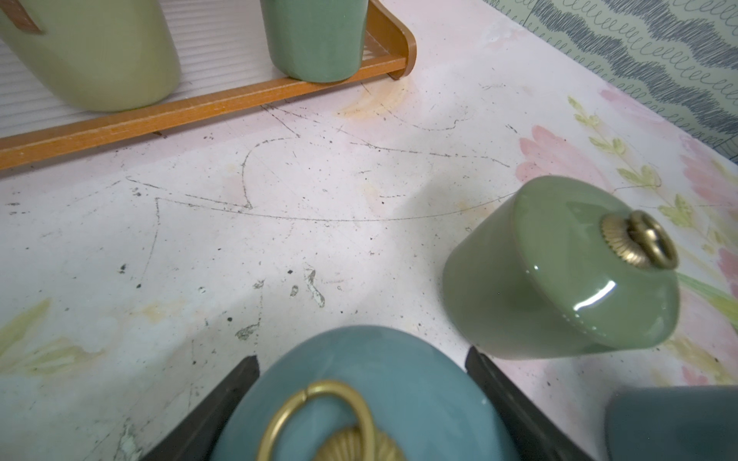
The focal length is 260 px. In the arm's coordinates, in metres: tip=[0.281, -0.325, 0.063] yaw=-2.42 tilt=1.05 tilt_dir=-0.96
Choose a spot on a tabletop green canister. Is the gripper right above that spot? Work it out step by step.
Tabletop green canister: at (559, 279)
Where the gripper would land: (346, 380)
Gap right in the image ~ 0.070 m
Gap up in the image ~ 0.026 m
Image right, in the arm's axes = (cos(yaw), sin(yaw)) = (cos(-2.42), sin(-2.42)) = (-0.751, -0.661)
Image up, in the arm's axes = (-sin(yaw), cos(yaw)) = (0.661, -0.751)
Move = gap right * image right + gap up * image up = 0.070 * (-0.751, -0.661) + 0.026 * (0.661, -0.751) = (-0.035, -0.066) m
Target = tip + move = (0.281, -0.325) + (-0.035, -0.066) = (0.246, -0.391) m
Distance to move = sqrt((-0.035)**2 + (-0.066)**2) = 0.075 m
Lined up (within 0.02 m)? 0.075 >= 0.02, so no
